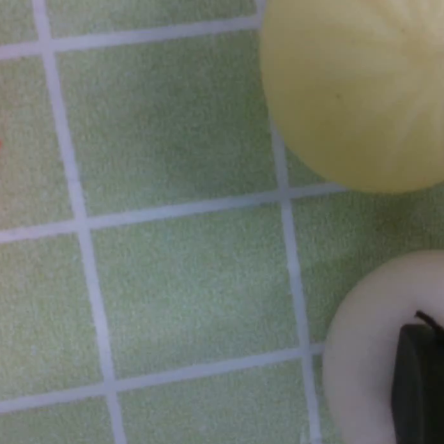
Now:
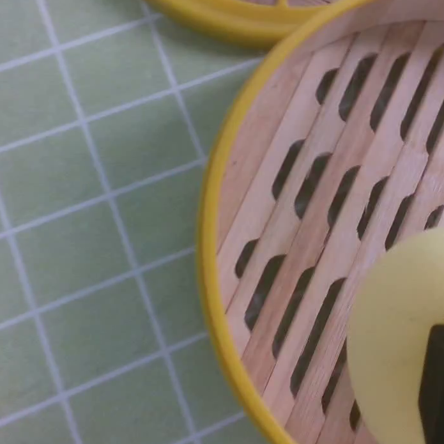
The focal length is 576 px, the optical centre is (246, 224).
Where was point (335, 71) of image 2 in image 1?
out of view
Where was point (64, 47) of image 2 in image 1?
out of view
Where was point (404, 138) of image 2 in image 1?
out of view
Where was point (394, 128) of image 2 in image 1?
out of view
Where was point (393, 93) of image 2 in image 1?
out of view
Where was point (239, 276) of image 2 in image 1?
out of view
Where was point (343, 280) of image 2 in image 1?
out of view
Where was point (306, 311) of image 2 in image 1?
out of view
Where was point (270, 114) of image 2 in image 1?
out of view
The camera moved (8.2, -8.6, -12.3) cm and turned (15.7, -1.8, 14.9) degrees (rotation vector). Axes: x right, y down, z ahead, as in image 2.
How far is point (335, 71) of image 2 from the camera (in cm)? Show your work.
Same point in image 1: out of view, so can't triangulate
Depth ≈ 27.3 cm
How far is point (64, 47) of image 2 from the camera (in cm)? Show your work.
Same point in image 1: out of view, so can't triangulate
Depth ≈ 29.1 cm
